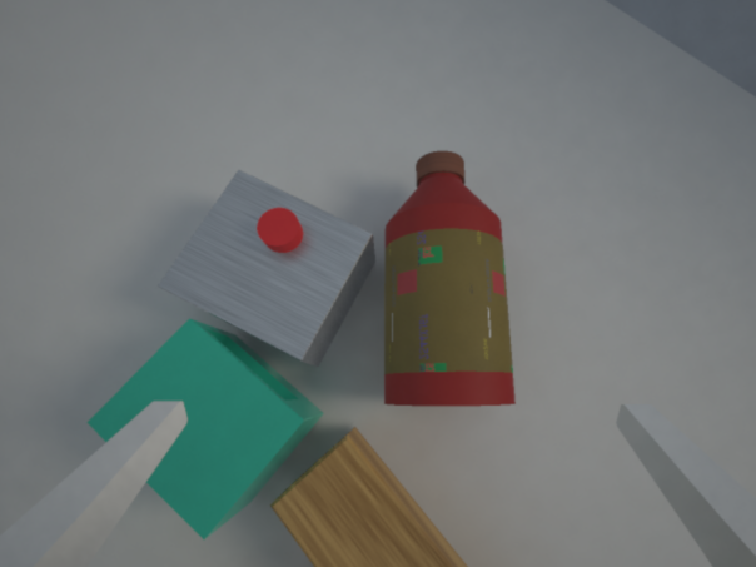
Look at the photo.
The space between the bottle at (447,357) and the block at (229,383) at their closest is 1.5 inches.
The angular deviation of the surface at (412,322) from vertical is 53 deg.
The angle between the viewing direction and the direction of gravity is 16 deg.
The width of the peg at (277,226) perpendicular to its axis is 0.9 inches.
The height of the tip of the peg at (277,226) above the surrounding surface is 0.4 inches.
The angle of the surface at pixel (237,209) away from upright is 90 deg.
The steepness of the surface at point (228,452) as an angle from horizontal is 0 deg.
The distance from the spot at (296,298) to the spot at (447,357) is 3.3 inches.
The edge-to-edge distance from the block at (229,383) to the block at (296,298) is 0.2 inches.
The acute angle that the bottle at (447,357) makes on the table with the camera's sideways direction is 89 deg.
